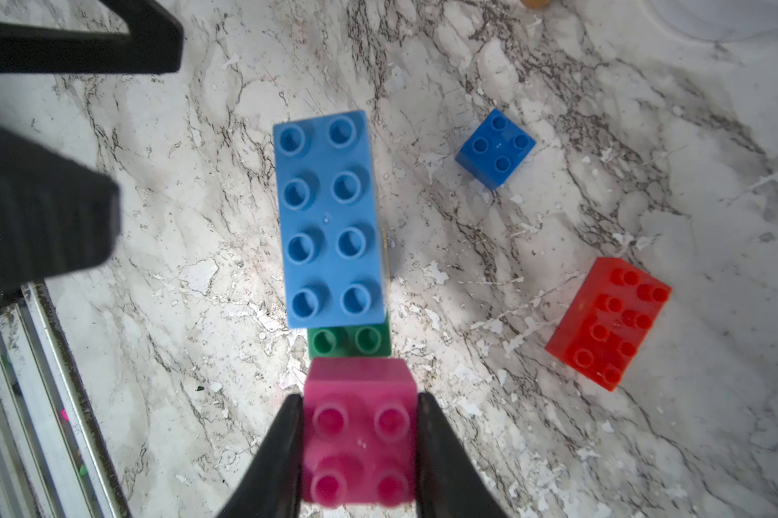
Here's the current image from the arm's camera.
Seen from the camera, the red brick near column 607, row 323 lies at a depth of 0.176 m.
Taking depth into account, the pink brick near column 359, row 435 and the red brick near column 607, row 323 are 0.171 m apart.
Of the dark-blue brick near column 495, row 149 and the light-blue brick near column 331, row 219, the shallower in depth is the light-blue brick.
